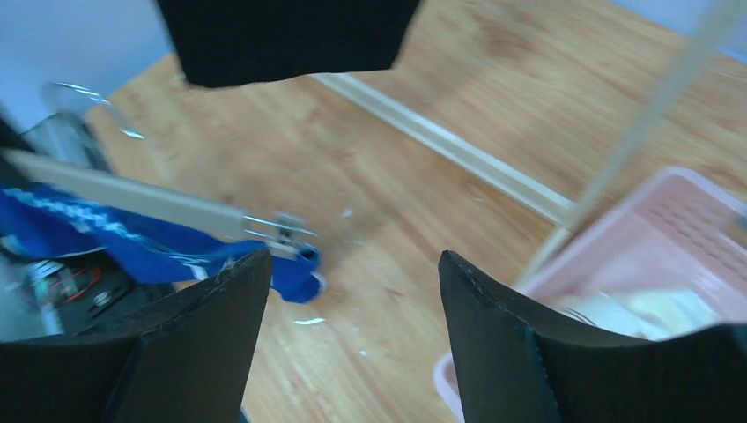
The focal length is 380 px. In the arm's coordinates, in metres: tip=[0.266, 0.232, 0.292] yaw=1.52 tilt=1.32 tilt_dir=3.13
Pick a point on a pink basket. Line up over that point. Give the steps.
Pink basket: pixel (657, 244)
Spot straight below the gripper: (413, 342)
Gap right in the picture ~ 0.257 m
Gap up in the picture ~ 0.088 m
Picture right, in the arm's axes = (cos(yaw), sin(yaw)) = (cos(1.52), sin(1.52)) = (0.051, 0.999)
Picture up, in the arm's axes = (-sin(yaw), cos(yaw)) = (-0.999, 0.051)
Move = gap right * picture right + gap up * picture up = 0.257 * (0.051, 0.999) + 0.088 * (-0.999, 0.051) = (-0.075, 0.261) m
Target = tip + move = (0.266, 0.232) + (-0.075, 0.261) = (0.191, 0.493) m
Length of the move = sqrt((-0.075)**2 + 0.261**2) = 0.272 m
Lined up before moving (within 0.02 m)? 0.272 >= 0.02, so no
